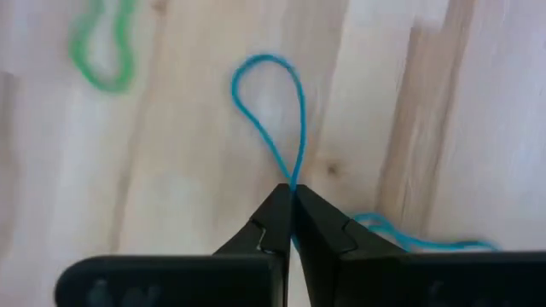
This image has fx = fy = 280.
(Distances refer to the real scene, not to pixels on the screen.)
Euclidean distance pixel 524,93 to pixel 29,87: 24.3 cm
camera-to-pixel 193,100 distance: 13.8 cm
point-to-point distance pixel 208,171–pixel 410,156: 9.6 cm
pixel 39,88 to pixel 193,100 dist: 8.6 cm
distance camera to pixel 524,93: 12.0 cm
